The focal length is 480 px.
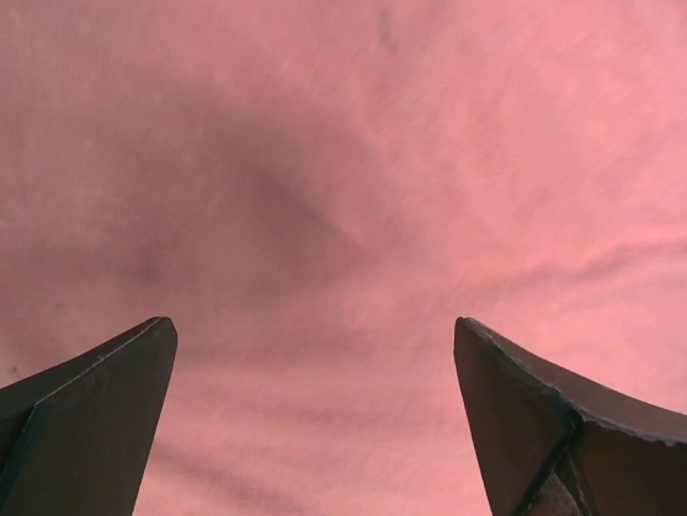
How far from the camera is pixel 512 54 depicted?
0.608 ft

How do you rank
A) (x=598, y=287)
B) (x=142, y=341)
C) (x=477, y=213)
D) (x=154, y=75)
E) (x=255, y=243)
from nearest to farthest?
1. (x=142, y=341)
2. (x=154, y=75)
3. (x=255, y=243)
4. (x=477, y=213)
5. (x=598, y=287)

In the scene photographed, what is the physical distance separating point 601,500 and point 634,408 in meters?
0.019

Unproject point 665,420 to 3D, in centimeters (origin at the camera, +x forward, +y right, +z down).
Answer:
(7.2, 4.8, 2.4)

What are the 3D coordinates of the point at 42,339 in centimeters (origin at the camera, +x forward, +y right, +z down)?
(16.7, -10.6, 2.9)

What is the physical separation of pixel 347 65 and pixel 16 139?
11.0 cm

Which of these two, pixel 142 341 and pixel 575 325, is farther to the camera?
pixel 575 325

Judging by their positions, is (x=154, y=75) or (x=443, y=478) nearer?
(x=154, y=75)

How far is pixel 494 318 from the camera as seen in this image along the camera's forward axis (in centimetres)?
22.4

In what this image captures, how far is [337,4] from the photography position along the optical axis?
161 mm

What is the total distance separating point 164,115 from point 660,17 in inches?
8.08

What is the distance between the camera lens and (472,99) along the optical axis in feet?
0.611

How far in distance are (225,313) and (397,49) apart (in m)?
0.117

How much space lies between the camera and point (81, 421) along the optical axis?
9.3cm

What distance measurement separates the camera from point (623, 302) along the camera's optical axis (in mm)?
245

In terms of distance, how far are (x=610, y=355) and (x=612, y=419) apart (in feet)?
0.686

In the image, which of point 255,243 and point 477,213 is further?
point 477,213

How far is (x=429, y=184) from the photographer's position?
192 millimetres

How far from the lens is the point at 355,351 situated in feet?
0.679

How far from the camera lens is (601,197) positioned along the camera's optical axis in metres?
0.220

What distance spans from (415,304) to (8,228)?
15.4 centimetres

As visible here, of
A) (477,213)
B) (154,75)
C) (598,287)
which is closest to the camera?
(154,75)

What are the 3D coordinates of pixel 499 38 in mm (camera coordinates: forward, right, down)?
(182, 60, -84)
